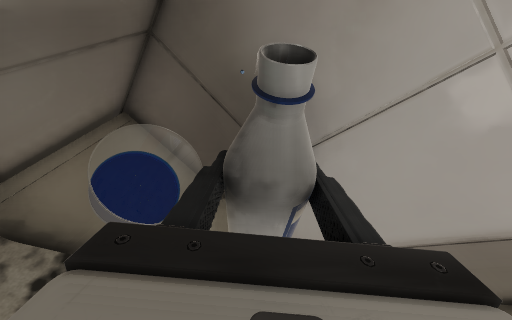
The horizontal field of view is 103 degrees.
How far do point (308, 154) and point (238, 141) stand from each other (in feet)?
0.149

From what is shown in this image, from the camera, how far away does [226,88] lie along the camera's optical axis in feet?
0.751

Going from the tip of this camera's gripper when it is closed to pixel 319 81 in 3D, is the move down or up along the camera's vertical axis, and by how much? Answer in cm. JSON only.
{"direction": "up", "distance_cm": 7.7}

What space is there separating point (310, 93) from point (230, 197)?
0.296ft

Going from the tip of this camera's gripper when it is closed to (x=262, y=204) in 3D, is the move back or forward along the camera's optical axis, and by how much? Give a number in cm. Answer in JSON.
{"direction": "back", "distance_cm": 7.5}

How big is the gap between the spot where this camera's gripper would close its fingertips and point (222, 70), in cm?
11.0

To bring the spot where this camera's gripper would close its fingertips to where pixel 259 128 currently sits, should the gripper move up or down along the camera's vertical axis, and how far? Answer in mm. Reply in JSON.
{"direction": "up", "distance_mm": 23}

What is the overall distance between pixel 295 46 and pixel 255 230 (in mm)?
129

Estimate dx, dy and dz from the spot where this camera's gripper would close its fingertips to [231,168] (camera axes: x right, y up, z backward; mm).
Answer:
(-27, -1, 70)

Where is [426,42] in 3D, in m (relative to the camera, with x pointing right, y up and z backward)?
(0.120, 0.083, -0.145)

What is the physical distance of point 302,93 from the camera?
10.1 cm

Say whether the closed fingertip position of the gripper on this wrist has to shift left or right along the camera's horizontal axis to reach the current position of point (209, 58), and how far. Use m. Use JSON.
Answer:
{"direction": "left", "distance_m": 0.059}

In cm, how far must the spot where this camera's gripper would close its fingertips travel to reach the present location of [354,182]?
11.7

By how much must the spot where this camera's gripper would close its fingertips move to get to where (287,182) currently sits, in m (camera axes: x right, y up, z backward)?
(0.009, -0.009, 0.081)

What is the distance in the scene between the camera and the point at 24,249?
0.189 m

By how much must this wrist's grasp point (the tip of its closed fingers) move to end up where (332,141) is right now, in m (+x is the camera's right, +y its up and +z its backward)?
(0.072, 0.025, -0.014)

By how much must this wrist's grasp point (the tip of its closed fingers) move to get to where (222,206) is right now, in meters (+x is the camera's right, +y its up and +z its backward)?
(-0.070, -0.077, -0.155)

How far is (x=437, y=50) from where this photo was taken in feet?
0.477

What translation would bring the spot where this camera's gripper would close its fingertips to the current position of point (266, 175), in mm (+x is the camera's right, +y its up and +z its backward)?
(-4, -4, 84)

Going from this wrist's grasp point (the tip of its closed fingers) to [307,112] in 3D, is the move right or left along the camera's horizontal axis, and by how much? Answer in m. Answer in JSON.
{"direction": "right", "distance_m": 0.043}
